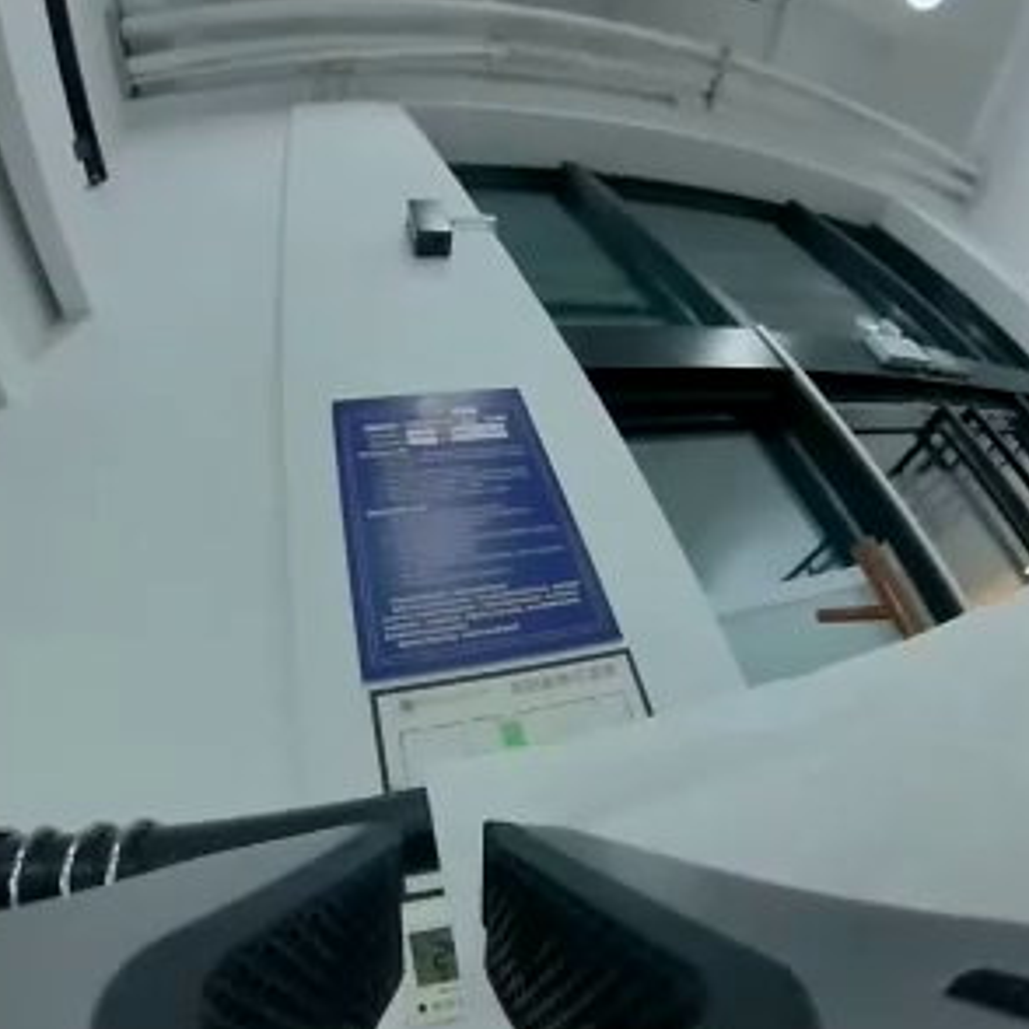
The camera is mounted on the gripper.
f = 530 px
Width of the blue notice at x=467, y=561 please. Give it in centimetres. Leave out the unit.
28.5
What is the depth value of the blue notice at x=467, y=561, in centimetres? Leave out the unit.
63.5
